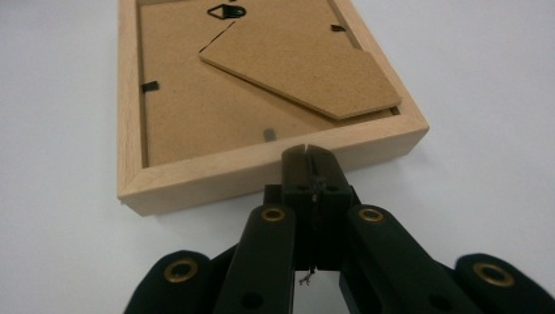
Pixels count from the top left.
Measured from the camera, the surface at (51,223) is 15.7 centimeters away.
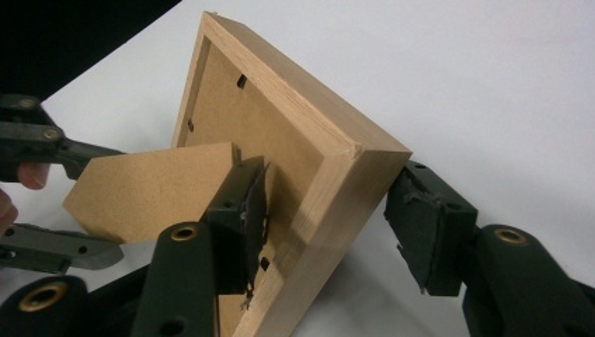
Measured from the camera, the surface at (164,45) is 37.4 centimeters away.
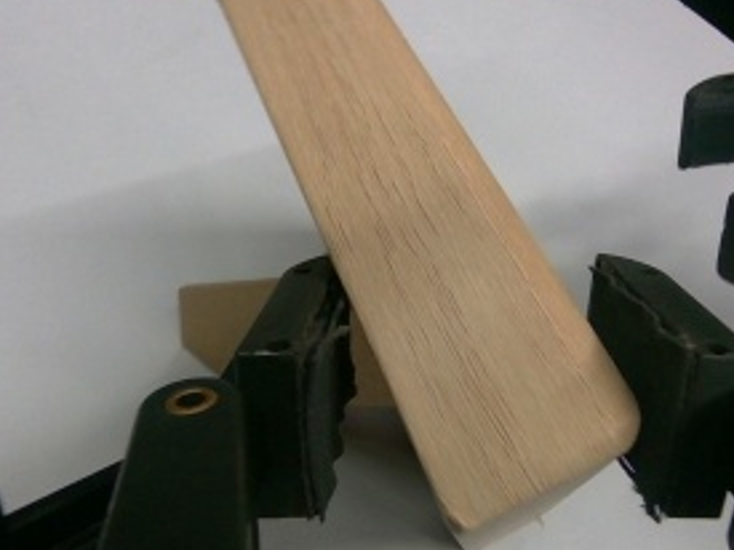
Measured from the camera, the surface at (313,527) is 16.8 centimeters away.
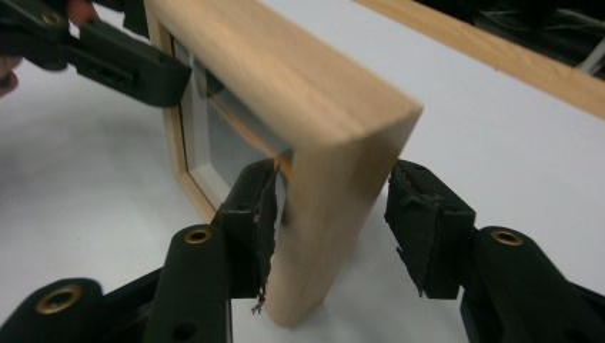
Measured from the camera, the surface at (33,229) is 18.7 centimeters away.
